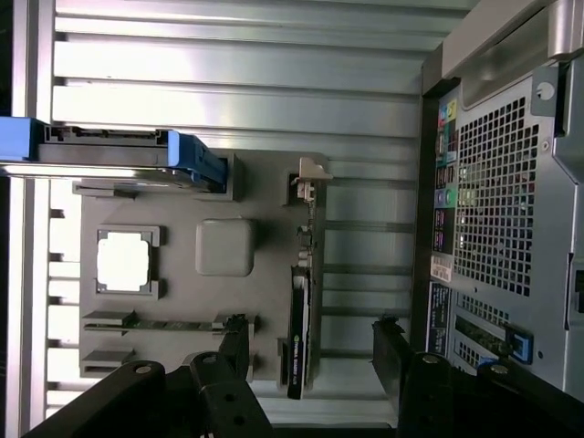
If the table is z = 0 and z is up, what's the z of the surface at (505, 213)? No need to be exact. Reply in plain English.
Its height is 12 cm.
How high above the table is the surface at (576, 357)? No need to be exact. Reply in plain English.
Its height is 17 cm.
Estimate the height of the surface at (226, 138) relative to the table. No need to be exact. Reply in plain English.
Its height is 0 cm.
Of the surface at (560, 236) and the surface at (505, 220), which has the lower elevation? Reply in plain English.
It's the surface at (505, 220).
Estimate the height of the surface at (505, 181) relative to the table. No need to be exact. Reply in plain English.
It's 11 cm up.
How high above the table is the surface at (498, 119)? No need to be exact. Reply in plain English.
Its height is 10 cm.
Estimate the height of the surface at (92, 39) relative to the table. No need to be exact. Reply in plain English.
It's 0 cm up.
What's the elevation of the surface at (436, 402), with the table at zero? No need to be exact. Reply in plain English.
Its height is 25 cm.
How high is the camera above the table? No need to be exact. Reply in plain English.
The camera is at 33 cm.
